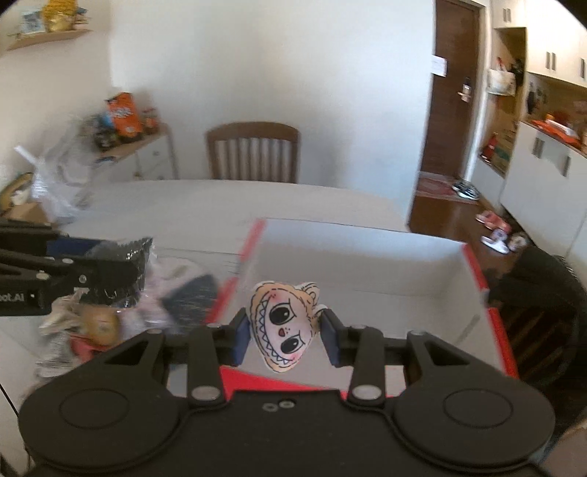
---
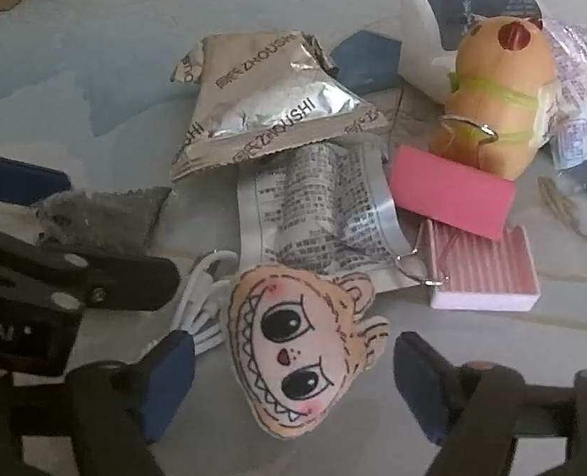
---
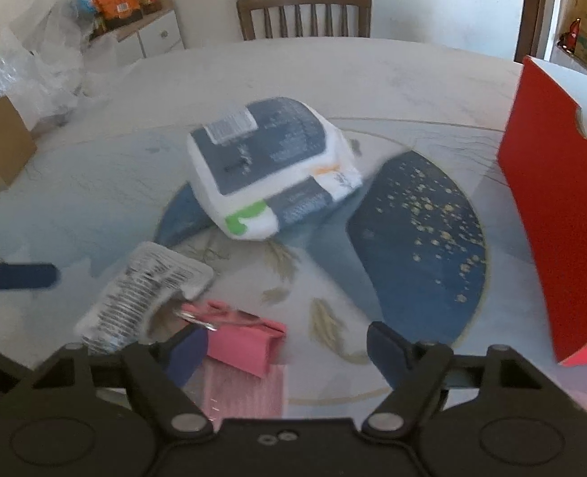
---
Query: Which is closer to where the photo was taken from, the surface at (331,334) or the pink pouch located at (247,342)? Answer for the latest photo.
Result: the pink pouch located at (247,342)
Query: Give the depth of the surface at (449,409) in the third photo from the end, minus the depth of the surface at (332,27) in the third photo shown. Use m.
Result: -0.965 metres
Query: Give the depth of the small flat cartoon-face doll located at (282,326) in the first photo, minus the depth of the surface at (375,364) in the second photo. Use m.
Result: -0.046 metres
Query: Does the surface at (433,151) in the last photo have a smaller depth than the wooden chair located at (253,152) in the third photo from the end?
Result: yes
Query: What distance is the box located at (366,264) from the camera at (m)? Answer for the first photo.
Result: about 0.362 metres
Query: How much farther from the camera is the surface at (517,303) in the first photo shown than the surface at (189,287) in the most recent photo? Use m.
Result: 0.248 metres
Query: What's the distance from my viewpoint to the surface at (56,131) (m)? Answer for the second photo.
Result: about 0.269 metres
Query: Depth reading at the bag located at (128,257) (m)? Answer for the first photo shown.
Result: about 0.144 metres
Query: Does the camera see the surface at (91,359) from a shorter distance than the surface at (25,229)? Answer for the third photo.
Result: yes
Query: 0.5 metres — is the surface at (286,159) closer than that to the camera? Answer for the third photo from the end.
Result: no
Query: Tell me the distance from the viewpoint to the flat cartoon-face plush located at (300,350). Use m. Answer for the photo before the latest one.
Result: about 0.128 metres
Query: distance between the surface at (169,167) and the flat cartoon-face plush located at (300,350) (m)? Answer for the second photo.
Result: about 0.147 metres
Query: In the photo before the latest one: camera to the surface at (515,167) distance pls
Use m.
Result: about 0.213 metres
